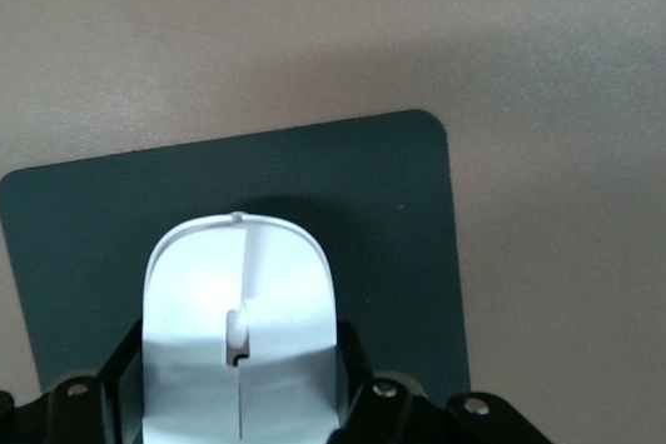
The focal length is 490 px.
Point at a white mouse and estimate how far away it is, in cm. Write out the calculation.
Location: (240, 319)
Edge pixels: (143, 342), (336, 342)
Apparent size = 336 − 143 = 193 px
True size ≈ 5.4 cm
Depth = focal length × true size ÷ apparent size = 490 × 5.4 ÷ 193 = 13.7 cm
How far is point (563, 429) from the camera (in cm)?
18.0
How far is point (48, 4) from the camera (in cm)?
16.7
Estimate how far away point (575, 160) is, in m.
0.166
